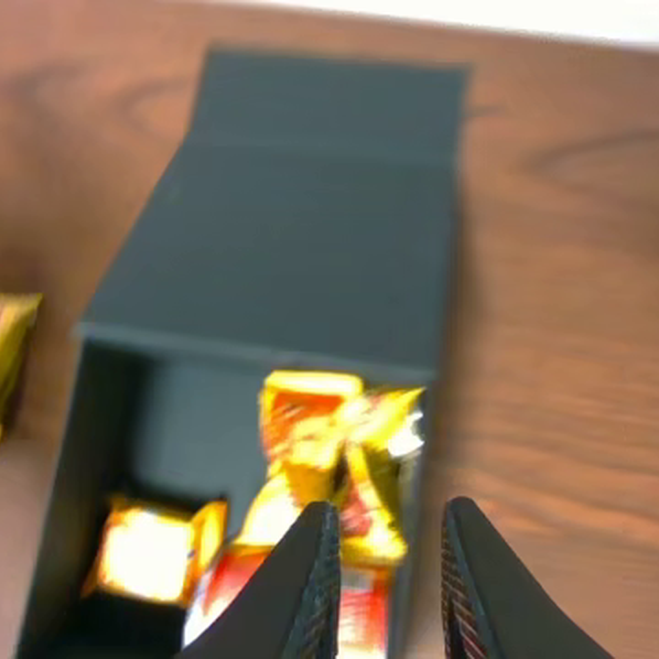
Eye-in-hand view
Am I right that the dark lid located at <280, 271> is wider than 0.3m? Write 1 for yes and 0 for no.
0

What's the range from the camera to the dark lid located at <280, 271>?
Roughly 354mm from the viewpoint.

